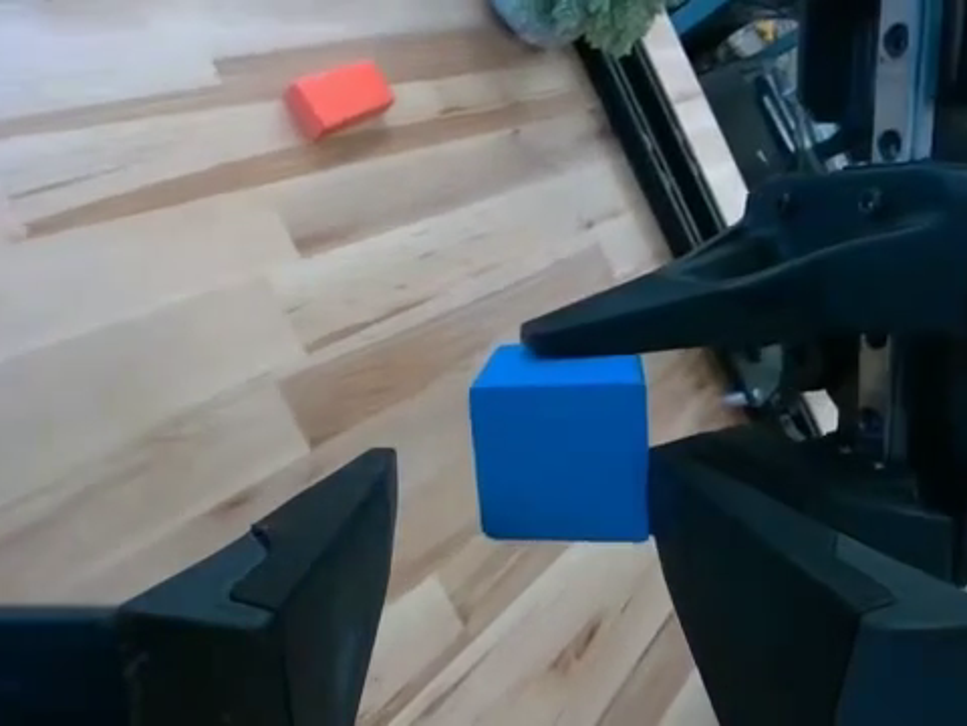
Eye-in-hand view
Query: If this image were rotated 180 degrees, on which side of the orange cube seen at (335, 97) would the blue block seen at (559, 410) be, right or left?
Options: right | left
Result: left
Query: To increase the gap between the blue block seen at (559, 410) and the orange cube seen at (335, 97) by moving only the blue block seen at (559, 410), do I sweep it right or left in the image?
Options: left | right
Result: right
